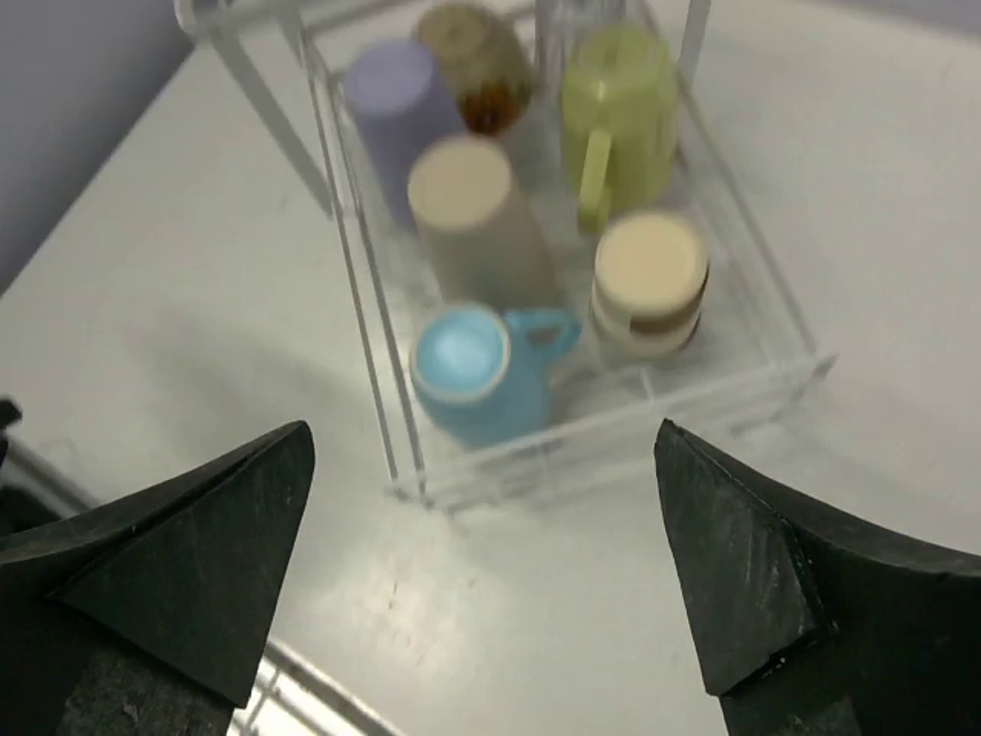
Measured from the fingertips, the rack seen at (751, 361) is 364 mm away.
